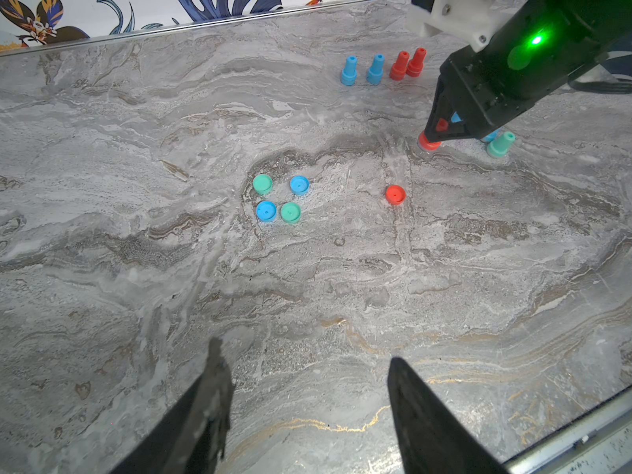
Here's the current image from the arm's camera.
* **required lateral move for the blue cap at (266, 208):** left
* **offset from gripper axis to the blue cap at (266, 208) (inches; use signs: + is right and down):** (-2.2, 2.0)
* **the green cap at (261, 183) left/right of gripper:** left
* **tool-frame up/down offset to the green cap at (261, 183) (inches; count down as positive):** 1.2
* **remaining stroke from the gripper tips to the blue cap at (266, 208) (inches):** 10.0
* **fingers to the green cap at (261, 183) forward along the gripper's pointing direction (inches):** 11.2
